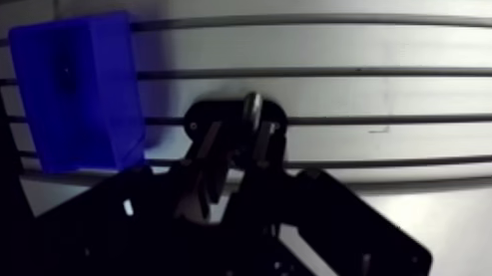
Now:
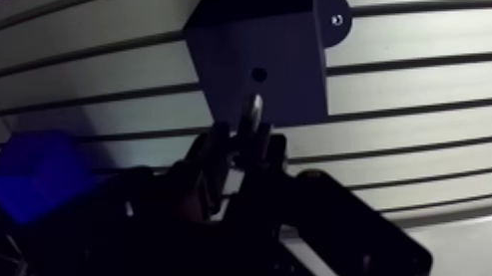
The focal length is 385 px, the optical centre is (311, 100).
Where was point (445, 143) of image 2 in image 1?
out of view
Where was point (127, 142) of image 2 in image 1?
[202, 31]
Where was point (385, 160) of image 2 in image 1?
[467, 83]
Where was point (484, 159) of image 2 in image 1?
out of view
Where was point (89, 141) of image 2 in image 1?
[154, 29]
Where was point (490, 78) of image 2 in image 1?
out of view
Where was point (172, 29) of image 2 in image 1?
out of view
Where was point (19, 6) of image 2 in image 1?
out of view
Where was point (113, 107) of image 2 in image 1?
out of view
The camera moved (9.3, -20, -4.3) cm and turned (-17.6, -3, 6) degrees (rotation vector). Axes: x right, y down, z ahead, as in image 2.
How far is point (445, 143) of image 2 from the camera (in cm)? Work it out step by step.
Match in image 1: out of view, so can't triangulate
Estimated depth ~ 36.2 cm
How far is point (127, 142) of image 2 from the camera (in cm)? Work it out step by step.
Match in image 1: (202, 31)
Lens distortion: too large to triangulate
Estimated depth ~ 35.8 cm
